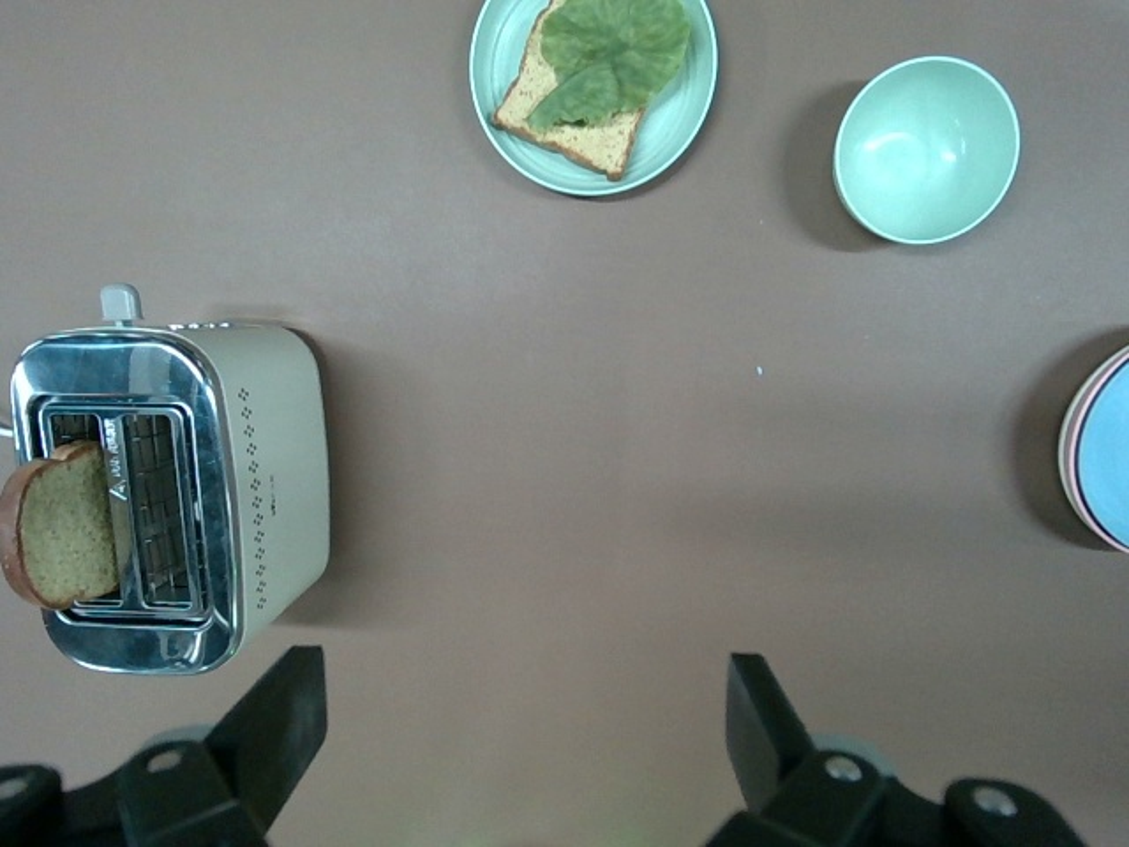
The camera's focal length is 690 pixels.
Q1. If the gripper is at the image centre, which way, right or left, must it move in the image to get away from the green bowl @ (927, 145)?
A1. Left.

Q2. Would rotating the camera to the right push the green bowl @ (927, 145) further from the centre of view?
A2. No.

